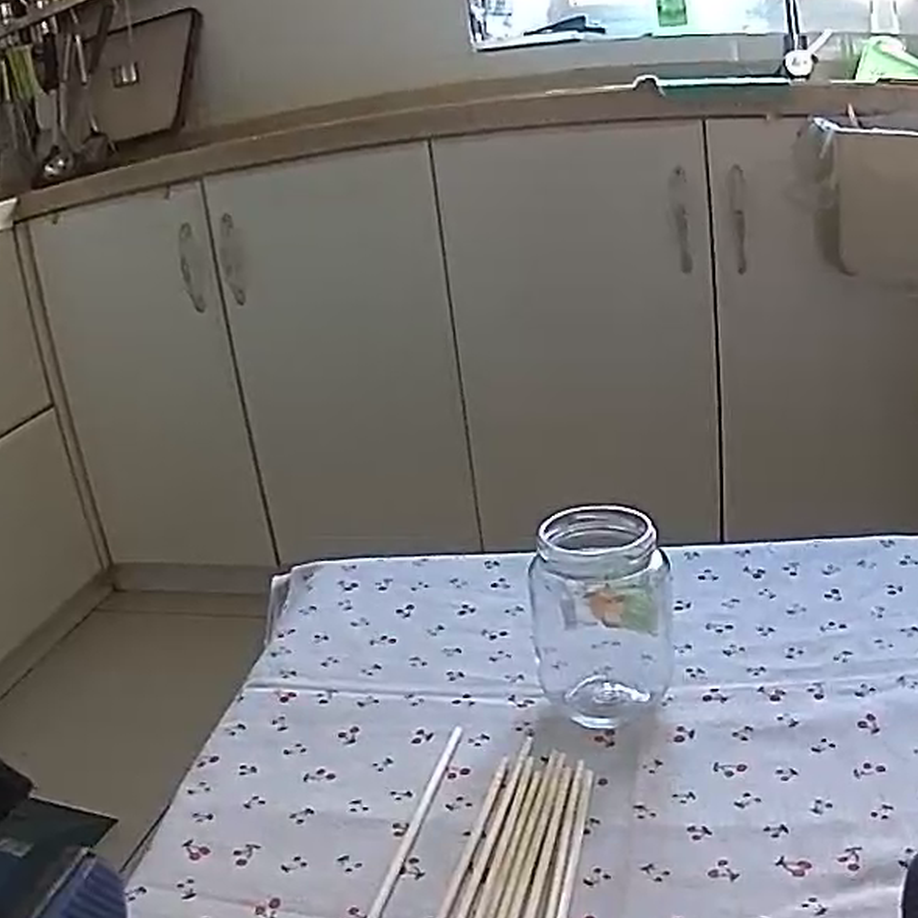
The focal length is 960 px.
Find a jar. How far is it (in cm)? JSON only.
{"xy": [599, 583], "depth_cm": 53.0}
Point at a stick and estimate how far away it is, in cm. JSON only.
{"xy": [409, 837], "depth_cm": 50.2}
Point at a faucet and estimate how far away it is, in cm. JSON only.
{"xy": [798, 49], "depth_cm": 136.1}
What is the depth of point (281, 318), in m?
1.393
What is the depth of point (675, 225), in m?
1.191
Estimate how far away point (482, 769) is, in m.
0.555
